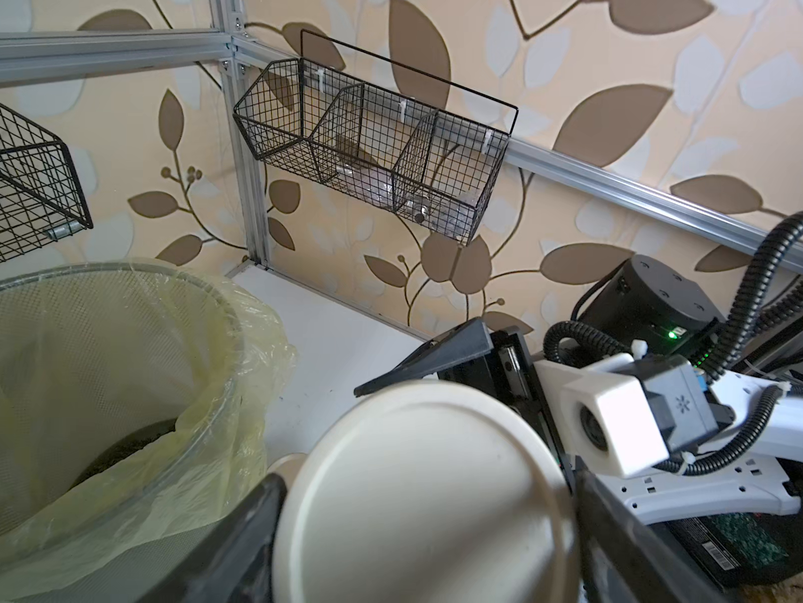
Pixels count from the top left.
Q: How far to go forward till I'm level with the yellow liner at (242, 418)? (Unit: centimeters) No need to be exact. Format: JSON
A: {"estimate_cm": 15}
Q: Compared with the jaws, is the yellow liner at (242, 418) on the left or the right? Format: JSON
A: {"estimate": "left"}
